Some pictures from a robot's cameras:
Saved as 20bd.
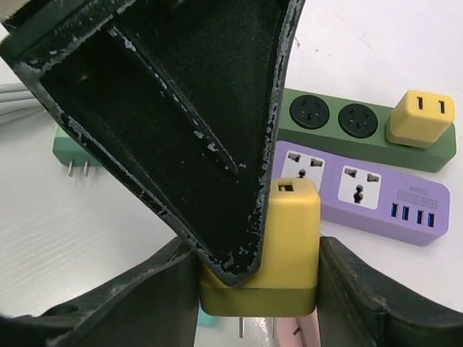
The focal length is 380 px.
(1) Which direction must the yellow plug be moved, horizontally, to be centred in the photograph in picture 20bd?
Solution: left
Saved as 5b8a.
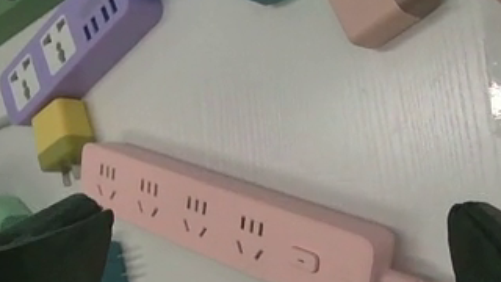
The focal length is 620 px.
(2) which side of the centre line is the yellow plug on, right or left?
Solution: left
